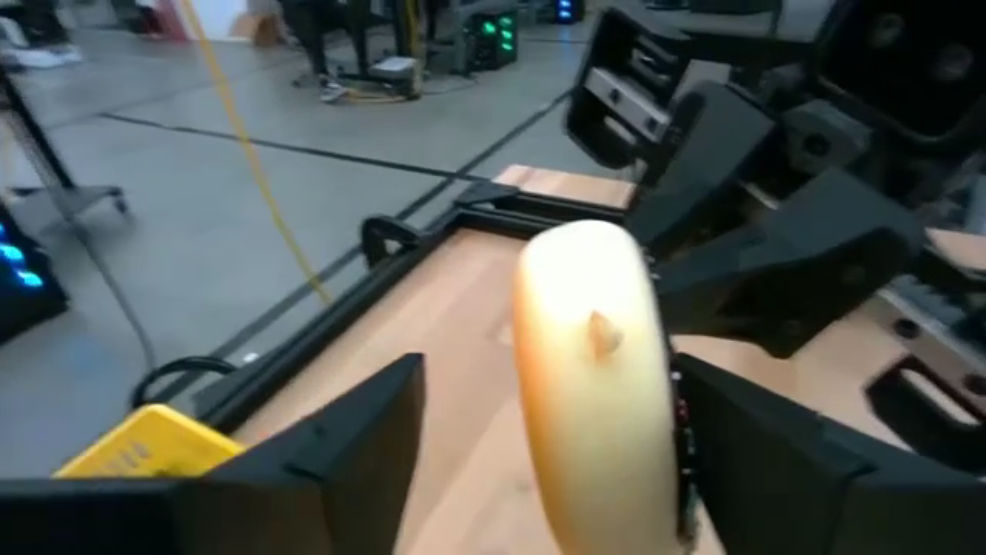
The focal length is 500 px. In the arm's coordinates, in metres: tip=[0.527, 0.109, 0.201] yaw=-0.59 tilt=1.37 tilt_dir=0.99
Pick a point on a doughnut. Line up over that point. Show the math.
Doughnut: at (593, 370)
Spot straight below the gripper: (543, 370)
Error right in the picture ≈ 0.007 m
Error up in the picture ≈ -0.017 m
Picture right, in the arm's axes = (cos(yaw), sin(yaw)) = (cos(-0.59), sin(-0.59)) = (0.831, -0.556)
Picture up, in the arm's axes = (-sin(yaw), cos(yaw)) = (0.556, 0.831)
Move = error right × picture right + error up × picture up = 0.007 × (0.831, -0.556) + (-0.017) × (0.556, 0.831) = (-0.004, -0.018) m
Goal = tip + move = (0.527, 0.109) + (-0.004, -0.018) = (0.523, 0.091) m
Distance to move = √((-0.004)² + (-0.018)²) = 0.018 m
Lined up before moving (within 0.02 m)? 0.018 < 0.02, so yes
